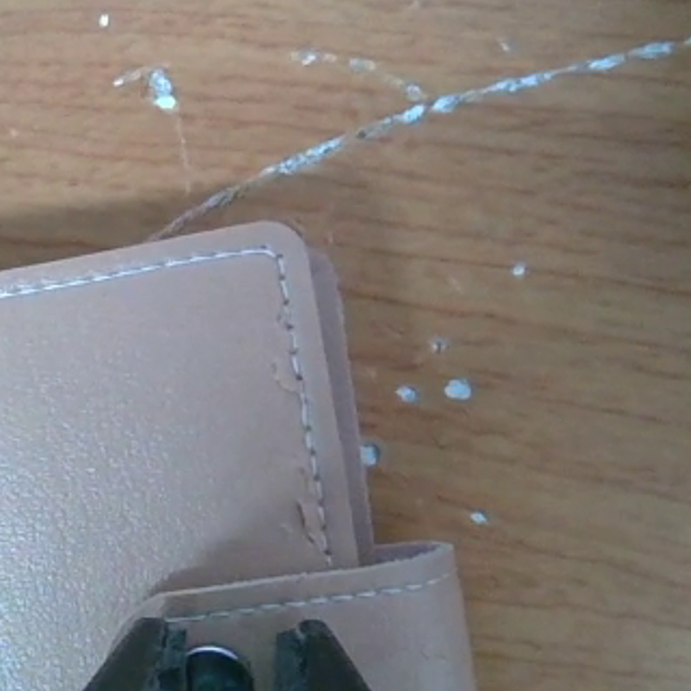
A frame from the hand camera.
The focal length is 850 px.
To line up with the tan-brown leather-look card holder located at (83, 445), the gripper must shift left.
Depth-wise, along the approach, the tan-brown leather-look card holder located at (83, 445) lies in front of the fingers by 0.6 inches.
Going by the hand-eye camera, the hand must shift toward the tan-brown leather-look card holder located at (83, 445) up.
